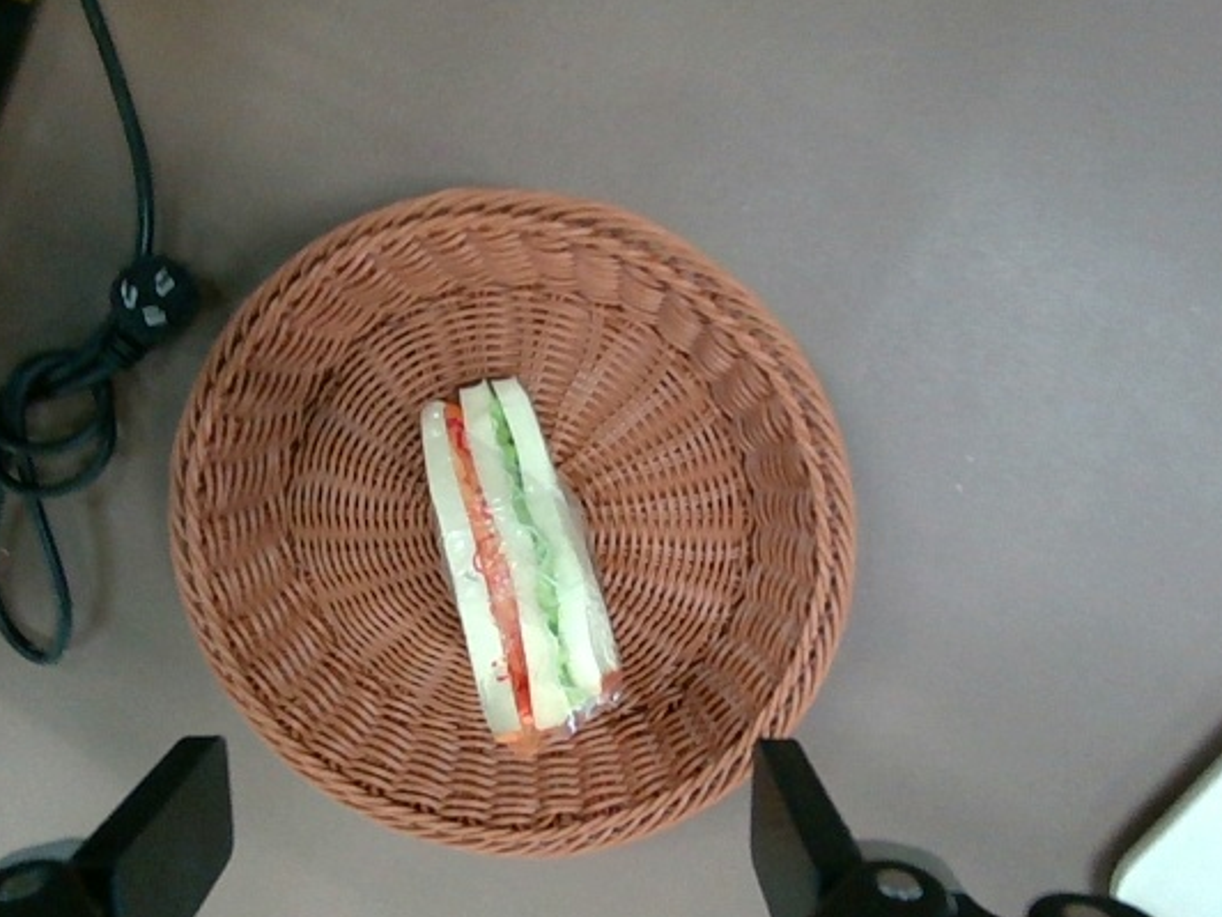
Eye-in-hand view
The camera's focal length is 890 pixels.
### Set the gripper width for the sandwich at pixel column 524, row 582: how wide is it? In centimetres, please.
5.4

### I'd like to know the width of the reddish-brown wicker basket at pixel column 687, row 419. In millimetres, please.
289

